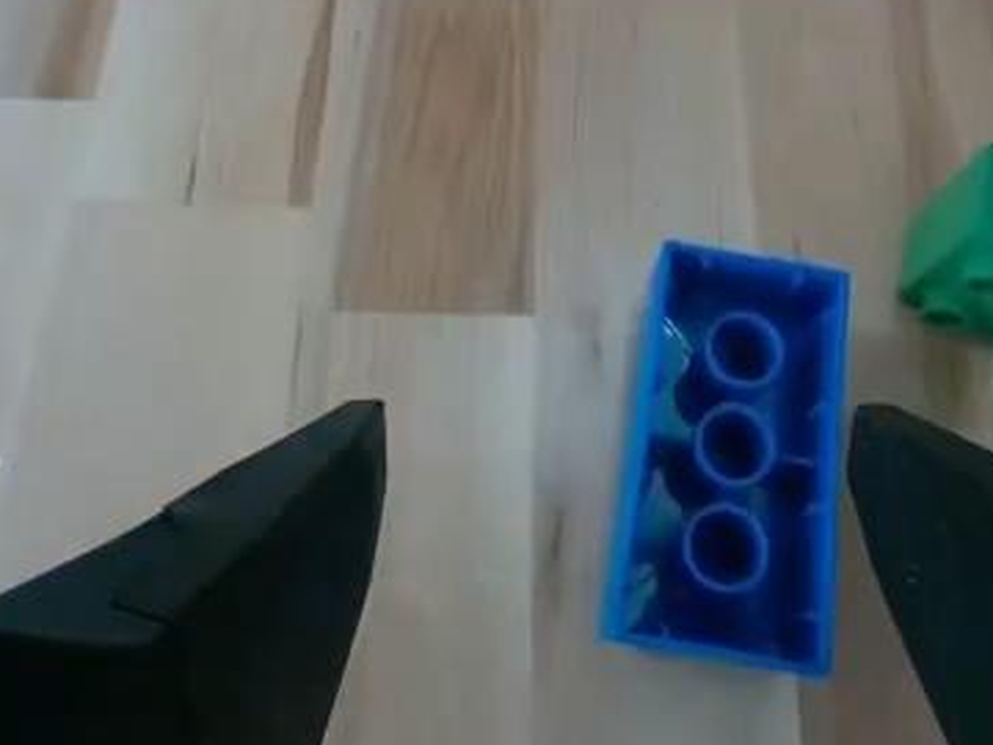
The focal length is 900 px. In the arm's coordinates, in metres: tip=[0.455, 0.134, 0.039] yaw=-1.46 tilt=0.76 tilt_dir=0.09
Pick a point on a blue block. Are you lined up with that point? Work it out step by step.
Blue block: at (724, 536)
Going straight down, the gripper lands at: (616, 496)
Offset right in the image ≈ 0.016 m
Offset up in the image ≈ -0.006 m
Image right, in the arm's axes = (cos(yaw), sin(yaw)) = (cos(-1.46), sin(-1.46)) = (0.111, -0.994)
Image up, in the arm's axes = (-sin(yaw), cos(yaw)) = (0.994, 0.111)
Move = offset right * image right + offset up * image up = 0.016 * (0.111, -0.994) + (-0.006) * (0.994, 0.111) = (-0.004, -0.017) m
Goal = tip + move = (0.455, 0.134) + (-0.004, -0.017) = (0.451, 0.117) m
Distance to move = sqrt((-0.004)^2 + (-0.017)^2) = 0.017 m
Lined up (within 0.02 m)? 0.017 < 0.02, so yes
